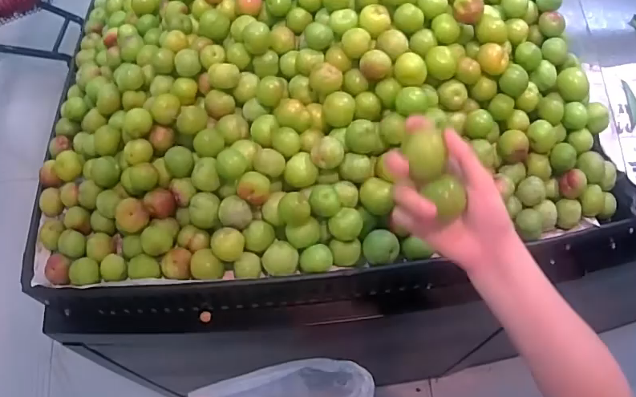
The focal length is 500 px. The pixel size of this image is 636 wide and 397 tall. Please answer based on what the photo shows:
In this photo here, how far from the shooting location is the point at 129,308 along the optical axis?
62.6 cm

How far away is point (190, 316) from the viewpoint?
2.127 ft

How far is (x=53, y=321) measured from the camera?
62.9cm

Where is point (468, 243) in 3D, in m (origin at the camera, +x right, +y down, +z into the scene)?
(0.125, 0.039, 0.398)

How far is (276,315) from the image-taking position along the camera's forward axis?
0.688 m

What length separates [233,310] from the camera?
2.143ft

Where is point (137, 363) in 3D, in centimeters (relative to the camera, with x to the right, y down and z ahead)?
(-35.6, 34.3, 91.9)

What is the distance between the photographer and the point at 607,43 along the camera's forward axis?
70.6 centimetres

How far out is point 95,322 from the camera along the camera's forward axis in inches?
25.13

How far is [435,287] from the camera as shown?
0.653 m

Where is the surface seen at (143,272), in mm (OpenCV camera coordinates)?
(-206, 91, 562)

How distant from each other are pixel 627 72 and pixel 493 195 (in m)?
0.543

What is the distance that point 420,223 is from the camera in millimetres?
382
